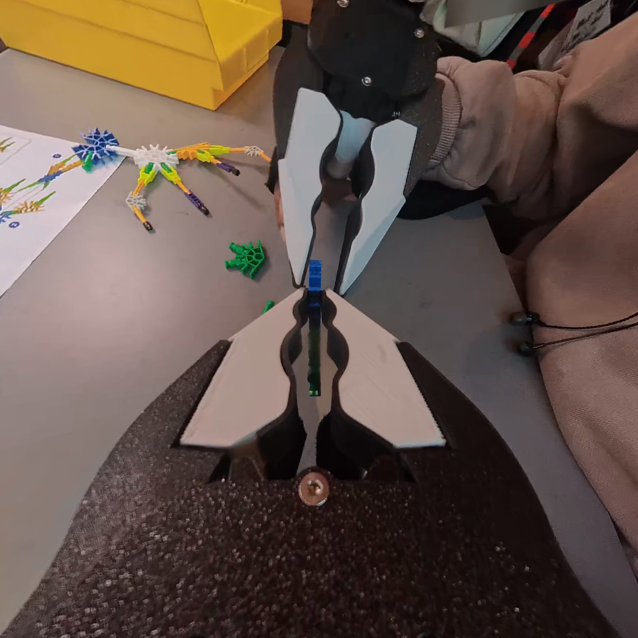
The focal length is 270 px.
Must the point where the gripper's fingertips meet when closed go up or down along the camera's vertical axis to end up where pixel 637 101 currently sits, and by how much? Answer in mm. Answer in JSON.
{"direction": "up", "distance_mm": 145}

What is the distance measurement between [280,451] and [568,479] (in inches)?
8.39

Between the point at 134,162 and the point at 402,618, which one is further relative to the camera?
the point at 134,162

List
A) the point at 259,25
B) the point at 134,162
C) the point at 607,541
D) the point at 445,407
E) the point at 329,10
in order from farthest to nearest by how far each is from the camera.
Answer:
the point at 259,25 → the point at 134,162 → the point at 607,541 → the point at 329,10 → the point at 445,407

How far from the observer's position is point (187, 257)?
0.708 ft

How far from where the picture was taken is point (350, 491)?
0.052 metres

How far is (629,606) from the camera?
0.482 feet

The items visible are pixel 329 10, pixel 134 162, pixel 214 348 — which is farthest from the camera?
pixel 134 162

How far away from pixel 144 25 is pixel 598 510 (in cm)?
55.3

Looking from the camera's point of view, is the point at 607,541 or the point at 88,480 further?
the point at 607,541

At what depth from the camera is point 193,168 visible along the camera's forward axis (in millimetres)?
268

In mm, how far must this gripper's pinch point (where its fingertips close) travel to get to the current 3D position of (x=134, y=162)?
248

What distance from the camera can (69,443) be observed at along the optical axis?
146 mm

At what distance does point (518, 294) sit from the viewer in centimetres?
26.0

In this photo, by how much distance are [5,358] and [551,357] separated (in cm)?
36.4

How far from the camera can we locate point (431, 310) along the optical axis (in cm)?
22.7

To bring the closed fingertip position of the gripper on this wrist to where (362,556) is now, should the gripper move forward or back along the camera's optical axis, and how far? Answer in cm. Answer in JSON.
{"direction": "back", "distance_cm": 10.9}

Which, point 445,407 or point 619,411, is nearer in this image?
point 445,407

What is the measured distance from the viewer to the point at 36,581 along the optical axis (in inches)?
4.71

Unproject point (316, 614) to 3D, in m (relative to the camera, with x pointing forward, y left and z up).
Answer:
(0.038, 0.000, -0.042)

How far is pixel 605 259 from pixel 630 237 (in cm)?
1.7

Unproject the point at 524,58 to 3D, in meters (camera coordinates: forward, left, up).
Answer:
(1.839, -1.409, 1.790)

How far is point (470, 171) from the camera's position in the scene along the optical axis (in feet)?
0.803

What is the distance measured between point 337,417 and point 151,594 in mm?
47

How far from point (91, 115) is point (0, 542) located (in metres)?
0.369

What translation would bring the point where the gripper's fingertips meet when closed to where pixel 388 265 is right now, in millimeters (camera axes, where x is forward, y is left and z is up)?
(92, -63, 35)

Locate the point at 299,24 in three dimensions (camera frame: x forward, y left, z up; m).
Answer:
(0.424, 0.030, 0.467)
